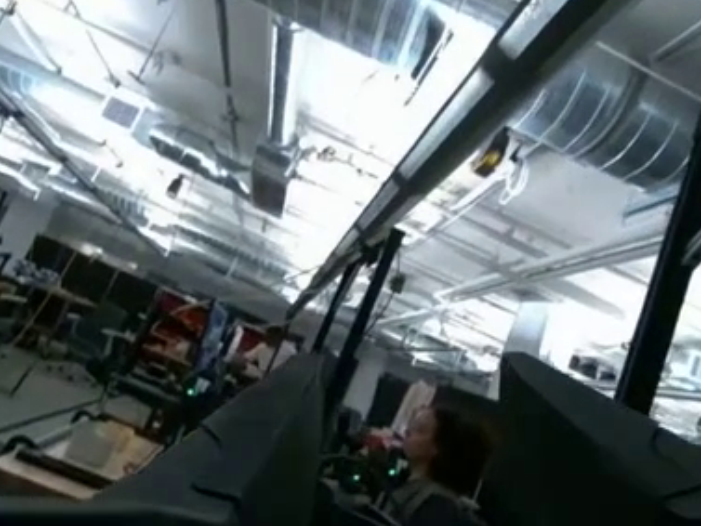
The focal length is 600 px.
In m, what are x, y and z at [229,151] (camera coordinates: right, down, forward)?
(-1.051, -0.973, 5.315)

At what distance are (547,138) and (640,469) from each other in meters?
2.743

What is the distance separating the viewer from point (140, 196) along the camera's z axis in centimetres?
568.9

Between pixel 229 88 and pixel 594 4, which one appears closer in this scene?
pixel 594 4

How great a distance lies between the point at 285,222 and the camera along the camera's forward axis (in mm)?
5709

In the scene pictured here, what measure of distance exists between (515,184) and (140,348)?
2.722 metres

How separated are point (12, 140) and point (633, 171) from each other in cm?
532.7

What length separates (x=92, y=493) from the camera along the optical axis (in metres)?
1.583

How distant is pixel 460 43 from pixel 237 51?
202.0 cm

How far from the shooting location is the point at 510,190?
3.821 meters

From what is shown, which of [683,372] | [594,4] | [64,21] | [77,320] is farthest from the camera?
[77,320]

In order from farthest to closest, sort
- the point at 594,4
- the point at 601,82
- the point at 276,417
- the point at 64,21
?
the point at 64,21 → the point at 601,82 → the point at 594,4 → the point at 276,417

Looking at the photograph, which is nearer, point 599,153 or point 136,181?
point 599,153

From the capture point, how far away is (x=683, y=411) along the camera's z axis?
4940 mm

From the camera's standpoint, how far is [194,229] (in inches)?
226.58

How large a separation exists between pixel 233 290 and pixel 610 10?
480.1cm

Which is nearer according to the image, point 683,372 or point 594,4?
point 594,4

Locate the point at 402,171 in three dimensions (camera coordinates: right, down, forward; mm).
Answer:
(235, -406, 2698)

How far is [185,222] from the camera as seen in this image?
5726mm

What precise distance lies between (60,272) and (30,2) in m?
2.380

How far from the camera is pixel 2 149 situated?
5591 millimetres

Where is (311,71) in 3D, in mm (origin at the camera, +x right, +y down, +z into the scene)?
(-230, -1141, 3623)

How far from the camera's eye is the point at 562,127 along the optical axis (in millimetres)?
2508
